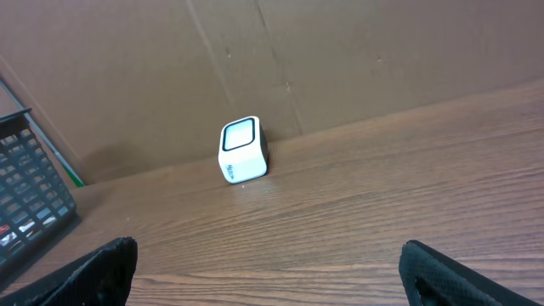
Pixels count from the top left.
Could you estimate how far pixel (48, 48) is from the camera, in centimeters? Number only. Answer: 71.6
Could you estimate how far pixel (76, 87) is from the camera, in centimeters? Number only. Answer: 75.7
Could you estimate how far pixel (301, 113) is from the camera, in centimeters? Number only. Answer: 62.6
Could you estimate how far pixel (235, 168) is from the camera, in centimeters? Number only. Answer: 53.3
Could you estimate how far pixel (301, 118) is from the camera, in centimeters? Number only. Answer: 63.2
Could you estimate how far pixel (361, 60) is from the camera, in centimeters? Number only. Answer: 53.7
